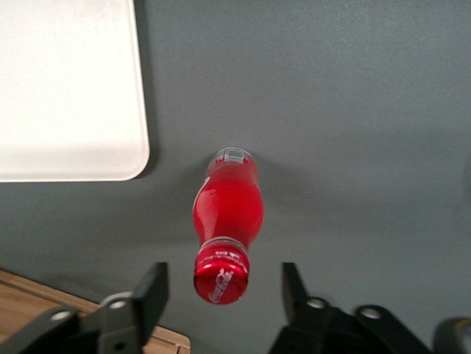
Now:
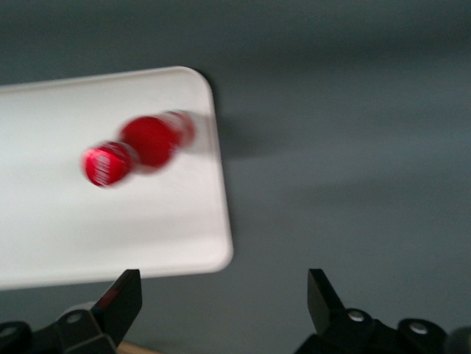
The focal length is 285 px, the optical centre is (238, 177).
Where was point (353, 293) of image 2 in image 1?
[308, 229]
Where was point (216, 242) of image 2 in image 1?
[134, 142]
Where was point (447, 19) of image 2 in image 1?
out of view
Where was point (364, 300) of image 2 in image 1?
[321, 238]
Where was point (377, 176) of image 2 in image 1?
[350, 67]
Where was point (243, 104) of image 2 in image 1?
out of view
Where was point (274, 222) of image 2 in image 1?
[211, 120]
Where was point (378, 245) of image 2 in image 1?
[344, 165]
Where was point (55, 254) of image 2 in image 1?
out of view
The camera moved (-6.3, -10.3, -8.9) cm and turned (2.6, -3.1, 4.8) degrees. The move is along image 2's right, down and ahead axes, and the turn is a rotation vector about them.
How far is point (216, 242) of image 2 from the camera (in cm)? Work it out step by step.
Match in image 1: (134, 142)
Lens distortion: small
With the camera's turn undone = (134, 142) rotated by (-2.6, 3.1, -4.8) degrees = (150, 164)
Disparity in y = 164 − 242 = -78 px
Pixels from centre = 164 − 177 = -13 px
Depth = (focal length × move down − pixels from centre × move ahead) / disparity = (285 × (-10.3) − (-13) × (-8.9)) / (-78) = (-2935.5 − 115.7) / (-78) = -3051.2 / (-78) = 39.1 cm
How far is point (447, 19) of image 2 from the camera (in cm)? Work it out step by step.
Match in image 1: out of view, so can't triangulate
Estimated depth ≈ 31.5 cm
